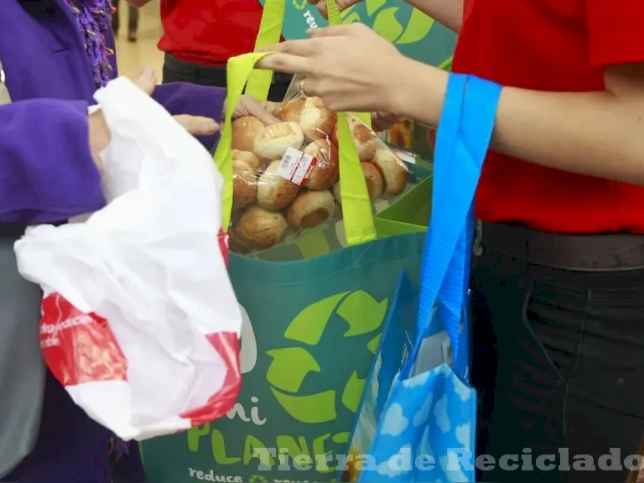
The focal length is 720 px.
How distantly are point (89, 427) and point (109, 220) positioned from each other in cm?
27

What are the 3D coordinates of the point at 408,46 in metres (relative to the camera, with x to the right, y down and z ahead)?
(0.16, -0.36, 1.34)

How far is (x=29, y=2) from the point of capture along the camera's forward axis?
698mm

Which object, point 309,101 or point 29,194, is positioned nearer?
point 29,194

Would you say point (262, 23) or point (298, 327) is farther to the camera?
point (262, 23)

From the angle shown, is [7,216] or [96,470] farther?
[96,470]

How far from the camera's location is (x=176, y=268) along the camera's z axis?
61 centimetres

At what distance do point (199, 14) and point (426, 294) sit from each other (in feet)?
2.90

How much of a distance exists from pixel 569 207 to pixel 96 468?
0.58 m

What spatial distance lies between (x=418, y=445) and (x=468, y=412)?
8 centimetres

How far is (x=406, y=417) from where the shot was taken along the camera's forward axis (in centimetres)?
71

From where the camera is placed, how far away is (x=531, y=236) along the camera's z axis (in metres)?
0.78

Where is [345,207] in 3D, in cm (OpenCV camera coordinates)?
(3, -4, 85)

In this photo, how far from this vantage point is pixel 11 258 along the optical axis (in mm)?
643

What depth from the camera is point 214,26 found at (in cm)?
136

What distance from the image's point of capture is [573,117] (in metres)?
0.64

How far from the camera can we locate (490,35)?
29.7 inches

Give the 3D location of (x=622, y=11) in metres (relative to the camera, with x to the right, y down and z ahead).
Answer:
(0.24, -0.19, 0.59)

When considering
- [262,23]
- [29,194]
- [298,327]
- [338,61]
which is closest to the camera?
[29,194]

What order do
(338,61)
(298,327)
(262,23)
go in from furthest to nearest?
(262,23)
(298,327)
(338,61)

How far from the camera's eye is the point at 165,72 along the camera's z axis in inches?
58.6

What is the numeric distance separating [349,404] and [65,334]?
38cm

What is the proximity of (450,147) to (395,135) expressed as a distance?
3.09 feet
